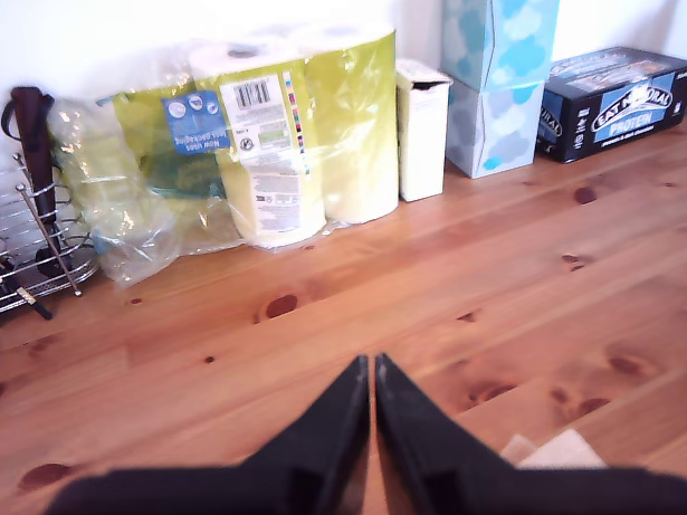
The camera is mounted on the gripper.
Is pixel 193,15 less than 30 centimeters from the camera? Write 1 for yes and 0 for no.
0

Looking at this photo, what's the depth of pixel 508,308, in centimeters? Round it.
About 49 centimeters.

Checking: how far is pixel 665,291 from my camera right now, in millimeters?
I'd say 487 millimeters.

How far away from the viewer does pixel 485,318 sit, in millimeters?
483 millimeters from the camera.

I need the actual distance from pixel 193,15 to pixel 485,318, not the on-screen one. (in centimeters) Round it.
44 centimeters

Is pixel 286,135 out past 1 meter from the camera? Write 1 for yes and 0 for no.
0

